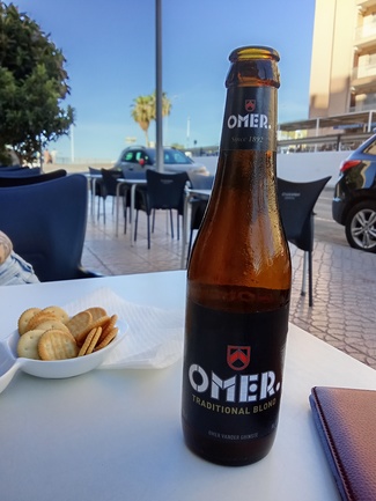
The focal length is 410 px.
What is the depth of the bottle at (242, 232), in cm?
23.9
